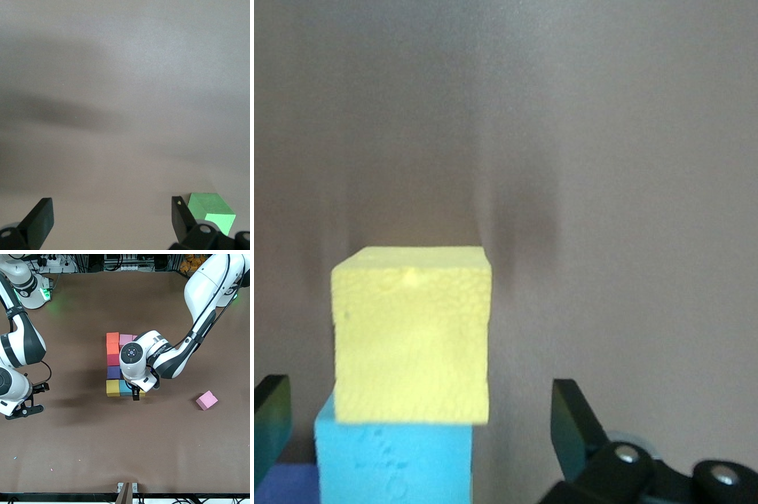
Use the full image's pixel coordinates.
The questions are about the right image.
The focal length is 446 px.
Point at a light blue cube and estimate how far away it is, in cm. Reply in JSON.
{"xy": [395, 458], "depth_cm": 16.9}
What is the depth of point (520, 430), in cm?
23.0
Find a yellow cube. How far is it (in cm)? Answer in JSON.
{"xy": [411, 332], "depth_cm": 16.0}
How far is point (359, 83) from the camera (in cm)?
21.6
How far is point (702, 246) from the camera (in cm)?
22.0
